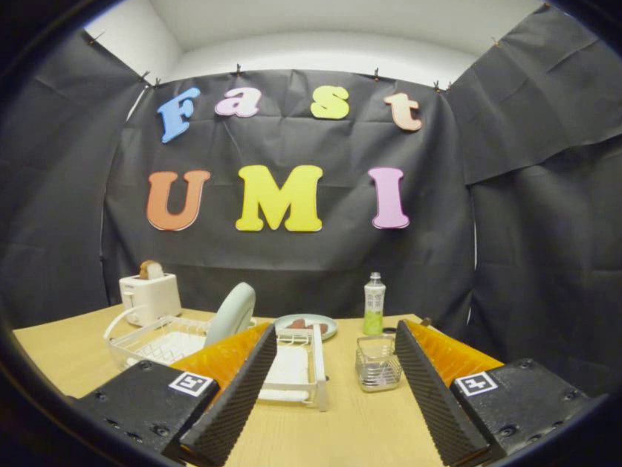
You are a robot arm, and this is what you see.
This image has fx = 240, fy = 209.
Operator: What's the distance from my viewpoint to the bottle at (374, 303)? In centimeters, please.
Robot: 63.6 centimeters.
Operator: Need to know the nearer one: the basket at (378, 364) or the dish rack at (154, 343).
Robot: The basket.
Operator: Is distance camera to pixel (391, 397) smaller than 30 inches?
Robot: Yes.
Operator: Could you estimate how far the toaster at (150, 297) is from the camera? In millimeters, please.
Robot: 557 millimeters.
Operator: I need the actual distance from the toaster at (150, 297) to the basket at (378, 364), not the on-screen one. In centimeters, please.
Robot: 62.5 centimeters.
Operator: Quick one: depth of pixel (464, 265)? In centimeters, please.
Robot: 90.1 centimeters.
